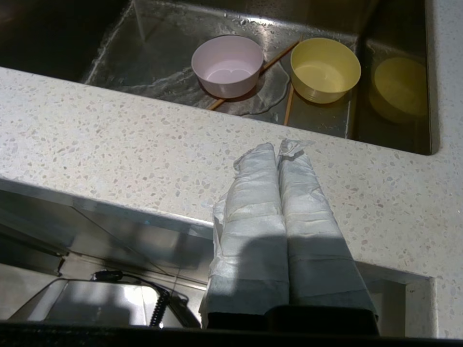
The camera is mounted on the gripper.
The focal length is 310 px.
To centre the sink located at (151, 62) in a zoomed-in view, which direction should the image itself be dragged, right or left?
right
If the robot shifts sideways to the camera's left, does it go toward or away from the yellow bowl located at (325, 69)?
away from
